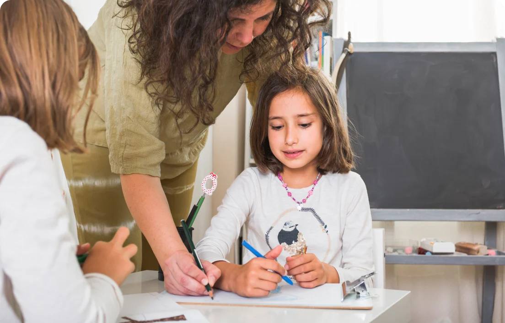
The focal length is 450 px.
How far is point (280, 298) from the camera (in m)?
0.667
